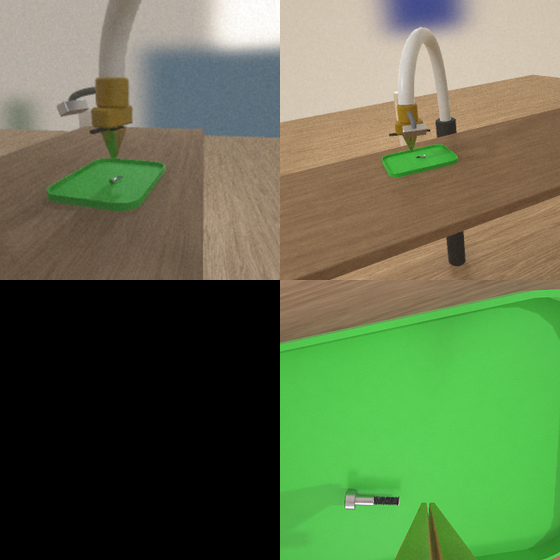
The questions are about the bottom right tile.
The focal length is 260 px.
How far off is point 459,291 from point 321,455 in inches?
4.21

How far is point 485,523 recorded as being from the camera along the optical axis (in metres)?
0.17

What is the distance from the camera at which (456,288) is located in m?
0.11

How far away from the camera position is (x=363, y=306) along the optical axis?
11.3 centimetres

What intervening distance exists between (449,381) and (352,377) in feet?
0.15

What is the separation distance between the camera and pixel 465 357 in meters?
0.12

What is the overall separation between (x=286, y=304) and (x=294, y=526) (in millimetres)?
130

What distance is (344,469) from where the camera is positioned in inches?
5.71

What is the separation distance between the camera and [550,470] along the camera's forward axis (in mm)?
154

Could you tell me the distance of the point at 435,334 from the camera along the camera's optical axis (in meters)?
0.12

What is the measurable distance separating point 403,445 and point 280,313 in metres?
0.09

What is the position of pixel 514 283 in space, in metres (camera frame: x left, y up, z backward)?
(-0.041, 0.059, -0.114)

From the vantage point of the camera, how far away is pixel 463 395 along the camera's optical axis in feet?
0.43

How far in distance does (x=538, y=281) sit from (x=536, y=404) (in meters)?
0.06

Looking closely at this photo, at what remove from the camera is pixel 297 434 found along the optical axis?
133 millimetres

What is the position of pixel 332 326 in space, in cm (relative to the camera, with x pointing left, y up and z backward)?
(4.0, 4.2, -11.5)

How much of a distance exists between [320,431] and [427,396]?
59 millimetres

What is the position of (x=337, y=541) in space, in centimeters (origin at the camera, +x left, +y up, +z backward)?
(5.4, -8.0, -16.9)
